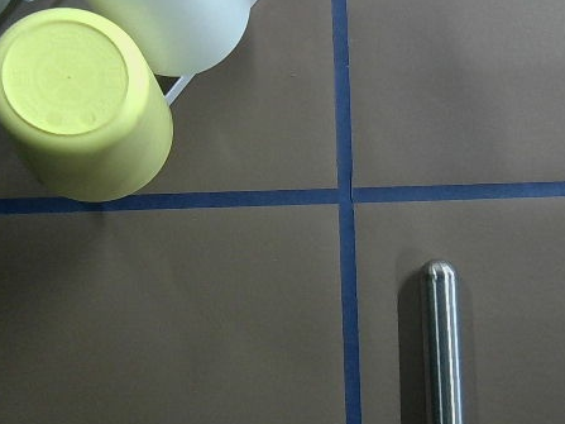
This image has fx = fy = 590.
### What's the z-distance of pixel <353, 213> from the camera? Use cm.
37.5

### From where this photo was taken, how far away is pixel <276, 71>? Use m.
0.380

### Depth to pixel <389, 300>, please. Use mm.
372

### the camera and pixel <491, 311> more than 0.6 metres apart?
no

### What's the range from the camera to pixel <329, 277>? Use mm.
374

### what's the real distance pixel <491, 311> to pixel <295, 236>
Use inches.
5.3

